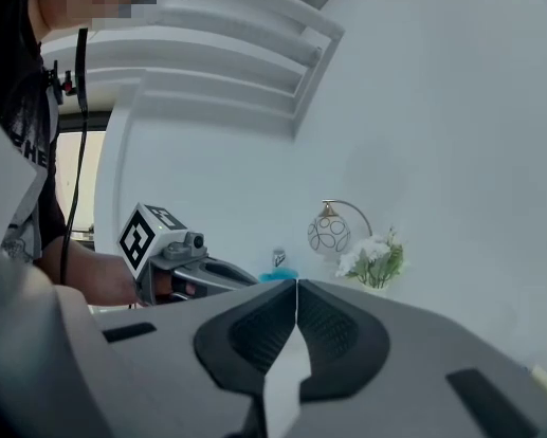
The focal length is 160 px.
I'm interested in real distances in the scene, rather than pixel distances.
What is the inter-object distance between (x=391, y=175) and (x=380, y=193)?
0.065 metres

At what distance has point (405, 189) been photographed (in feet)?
1.104

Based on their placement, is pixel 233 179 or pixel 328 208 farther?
pixel 233 179

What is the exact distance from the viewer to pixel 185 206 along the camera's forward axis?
73.4cm

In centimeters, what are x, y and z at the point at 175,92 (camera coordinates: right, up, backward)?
(-56.5, 66.9, -66.2)

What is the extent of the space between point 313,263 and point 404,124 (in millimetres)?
668

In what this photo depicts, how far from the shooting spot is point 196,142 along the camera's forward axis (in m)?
0.736

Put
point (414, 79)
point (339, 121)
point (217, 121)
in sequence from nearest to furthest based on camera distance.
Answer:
point (414, 79) < point (339, 121) < point (217, 121)

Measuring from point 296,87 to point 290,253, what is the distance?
1102mm

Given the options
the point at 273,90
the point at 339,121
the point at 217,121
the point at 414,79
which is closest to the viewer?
the point at 414,79

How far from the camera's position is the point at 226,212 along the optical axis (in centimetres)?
80.9

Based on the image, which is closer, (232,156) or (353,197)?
(353,197)

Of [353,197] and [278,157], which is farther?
[278,157]

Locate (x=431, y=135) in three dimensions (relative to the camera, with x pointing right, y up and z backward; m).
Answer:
(0.388, 0.202, -0.250)

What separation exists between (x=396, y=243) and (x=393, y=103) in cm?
42.1

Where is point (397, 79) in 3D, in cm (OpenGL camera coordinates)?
(37.0, 42.6, -29.2)

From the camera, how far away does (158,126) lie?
65.3 centimetres

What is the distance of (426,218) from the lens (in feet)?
0.943

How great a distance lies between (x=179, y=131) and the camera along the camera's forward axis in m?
0.698

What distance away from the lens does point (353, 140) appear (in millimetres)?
490

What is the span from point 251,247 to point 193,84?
0.985 meters

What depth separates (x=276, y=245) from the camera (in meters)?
0.913

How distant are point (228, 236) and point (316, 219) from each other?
513mm
